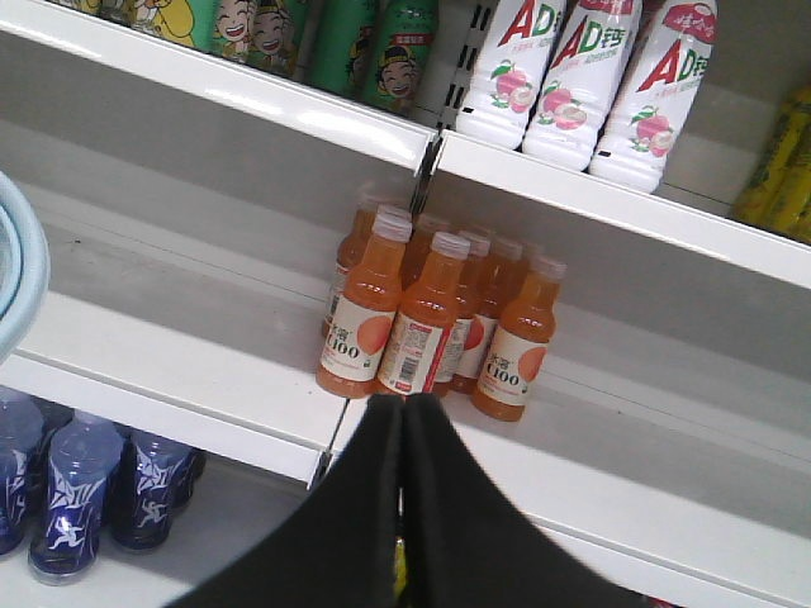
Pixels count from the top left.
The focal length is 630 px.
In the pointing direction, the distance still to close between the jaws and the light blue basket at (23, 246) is 5.4 inches.
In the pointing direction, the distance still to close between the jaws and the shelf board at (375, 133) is 15.4 inches.
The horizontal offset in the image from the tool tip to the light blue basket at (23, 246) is 5.8 inches to the left.
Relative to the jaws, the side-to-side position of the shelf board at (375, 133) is 0.7 inches to the left.
